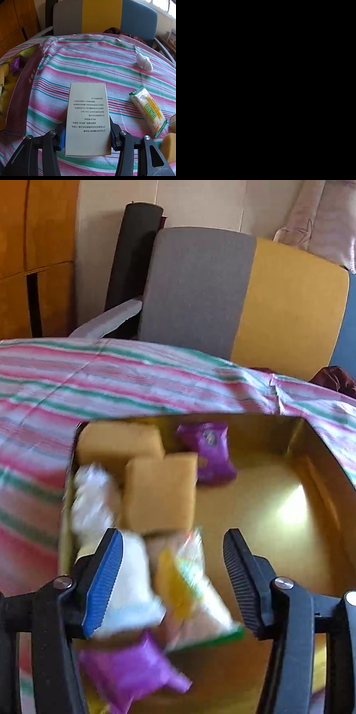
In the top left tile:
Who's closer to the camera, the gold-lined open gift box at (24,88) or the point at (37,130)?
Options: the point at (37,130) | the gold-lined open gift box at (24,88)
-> the point at (37,130)
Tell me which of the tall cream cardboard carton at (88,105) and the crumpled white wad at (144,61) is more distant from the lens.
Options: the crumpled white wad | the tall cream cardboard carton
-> the crumpled white wad
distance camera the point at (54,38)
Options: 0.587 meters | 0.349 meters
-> 0.349 meters
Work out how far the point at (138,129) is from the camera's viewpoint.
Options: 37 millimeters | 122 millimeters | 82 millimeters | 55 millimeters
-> 122 millimeters
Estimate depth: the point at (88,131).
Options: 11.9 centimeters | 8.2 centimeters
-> 8.2 centimeters
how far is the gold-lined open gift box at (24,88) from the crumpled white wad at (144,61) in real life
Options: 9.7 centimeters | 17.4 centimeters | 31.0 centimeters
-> 31.0 centimeters
